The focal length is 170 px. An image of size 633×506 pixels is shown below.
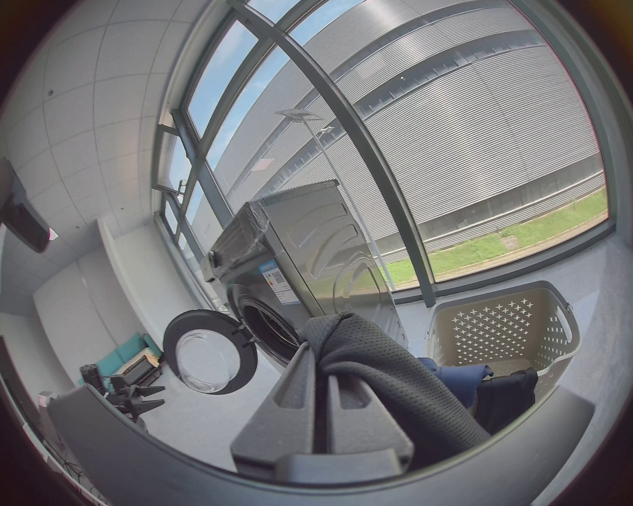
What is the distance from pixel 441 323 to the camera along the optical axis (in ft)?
1.40

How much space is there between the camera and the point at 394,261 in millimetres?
1012

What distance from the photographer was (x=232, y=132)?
4.028ft

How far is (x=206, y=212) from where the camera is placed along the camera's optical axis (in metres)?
1.97

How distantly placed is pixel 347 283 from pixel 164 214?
185.05 inches

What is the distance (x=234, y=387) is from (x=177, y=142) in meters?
2.85

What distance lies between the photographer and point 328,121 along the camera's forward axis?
82.4cm

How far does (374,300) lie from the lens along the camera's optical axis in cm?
55.2

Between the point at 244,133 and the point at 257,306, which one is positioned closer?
the point at 257,306

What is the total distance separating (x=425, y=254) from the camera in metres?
0.87

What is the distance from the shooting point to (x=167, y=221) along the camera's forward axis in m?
3.17

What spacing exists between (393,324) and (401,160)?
0.79 metres

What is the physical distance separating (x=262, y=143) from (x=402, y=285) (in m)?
1.44

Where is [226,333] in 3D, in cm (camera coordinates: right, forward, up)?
(-38.7, 64.0, -35.0)

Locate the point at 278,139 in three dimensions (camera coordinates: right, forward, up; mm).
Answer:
(-274, 1048, 791)

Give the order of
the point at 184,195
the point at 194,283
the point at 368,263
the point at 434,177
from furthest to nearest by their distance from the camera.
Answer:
the point at 194,283 > the point at 184,195 > the point at 434,177 > the point at 368,263

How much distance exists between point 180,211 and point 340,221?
3.11 meters

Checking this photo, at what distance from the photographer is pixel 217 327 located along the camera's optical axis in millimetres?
630

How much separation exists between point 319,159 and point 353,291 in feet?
2.75

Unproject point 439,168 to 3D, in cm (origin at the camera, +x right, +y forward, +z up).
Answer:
(60.0, 67.8, 41.5)

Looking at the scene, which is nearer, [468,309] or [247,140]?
[468,309]

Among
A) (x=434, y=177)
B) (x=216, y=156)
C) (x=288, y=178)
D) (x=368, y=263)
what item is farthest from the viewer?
(x=216, y=156)

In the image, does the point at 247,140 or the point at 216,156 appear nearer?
the point at 247,140
